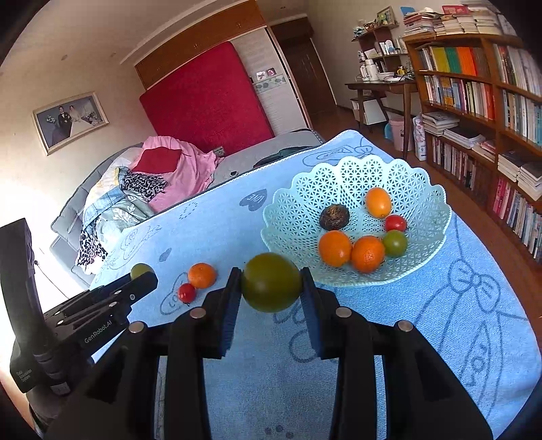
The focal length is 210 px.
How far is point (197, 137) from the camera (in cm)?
293.7
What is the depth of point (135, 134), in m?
2.426
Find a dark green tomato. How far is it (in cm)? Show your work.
Location: (271, 280)
Endpoints: (241, 282), (301, 282)
Size in pixels = 301 - 241 = 60 px
Physical size ≈ 3.1 cm
Depth = focal length · physical size / size in pixels = 210 · 3.1 / 60 = 10.8 cm
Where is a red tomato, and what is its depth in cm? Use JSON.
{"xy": [394, 222], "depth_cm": 20.6}
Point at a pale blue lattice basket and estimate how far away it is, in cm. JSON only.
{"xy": [292, 231], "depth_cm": 26.1}
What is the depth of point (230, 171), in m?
1.790
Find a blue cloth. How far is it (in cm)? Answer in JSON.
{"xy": [270, 388], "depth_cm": 14.5}
